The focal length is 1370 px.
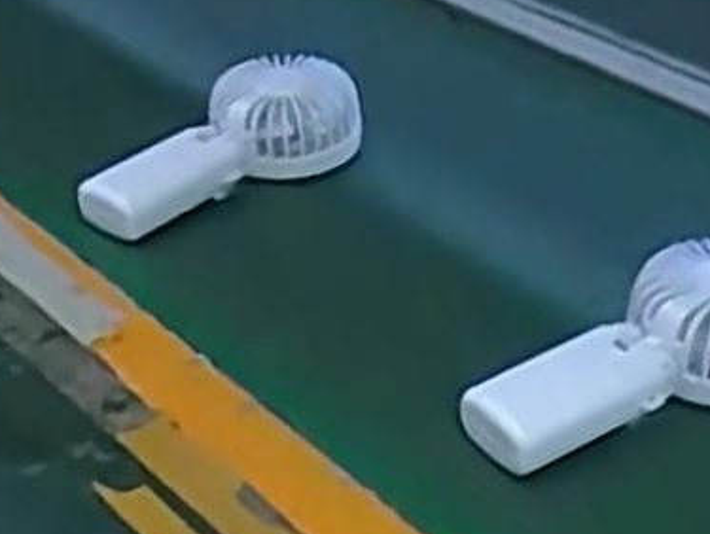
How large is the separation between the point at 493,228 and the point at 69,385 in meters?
0.302

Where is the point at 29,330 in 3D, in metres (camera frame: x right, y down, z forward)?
(-0.150, 0.029, 0.632)

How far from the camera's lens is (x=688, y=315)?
23.86 inches

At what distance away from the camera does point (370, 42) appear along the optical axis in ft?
3.188

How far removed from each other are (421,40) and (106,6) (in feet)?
1.187

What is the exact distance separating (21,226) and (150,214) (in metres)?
0.065

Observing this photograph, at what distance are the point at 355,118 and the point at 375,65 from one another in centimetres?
16.4

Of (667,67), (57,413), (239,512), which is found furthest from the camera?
(667,67)

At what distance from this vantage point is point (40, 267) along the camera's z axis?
2.202 ft

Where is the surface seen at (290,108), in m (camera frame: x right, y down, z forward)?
(-0.036, -0.089, 0.765)

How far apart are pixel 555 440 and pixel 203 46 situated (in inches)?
27.25

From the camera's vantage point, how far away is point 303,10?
107.8 centimetres

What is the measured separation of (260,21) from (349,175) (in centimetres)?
37.9

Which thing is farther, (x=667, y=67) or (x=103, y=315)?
(x=667, y=67)

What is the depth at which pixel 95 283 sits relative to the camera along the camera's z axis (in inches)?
26.25

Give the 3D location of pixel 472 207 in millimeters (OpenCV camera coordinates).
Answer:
(69, -35, 805)

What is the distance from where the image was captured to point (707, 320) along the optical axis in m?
0.605

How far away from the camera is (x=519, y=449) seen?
1.843 ft

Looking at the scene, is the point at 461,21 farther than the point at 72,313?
Yes

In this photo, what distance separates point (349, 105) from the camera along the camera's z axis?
78.2cm

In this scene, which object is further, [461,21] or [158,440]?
[461,21]

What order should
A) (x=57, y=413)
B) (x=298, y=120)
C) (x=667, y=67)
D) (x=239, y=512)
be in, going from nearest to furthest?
1. (x=239, y=512)
2. (x=57, y=413)
3. (x=298, y=120)
4. (x=667, y=67)

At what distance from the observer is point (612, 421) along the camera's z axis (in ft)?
1.907
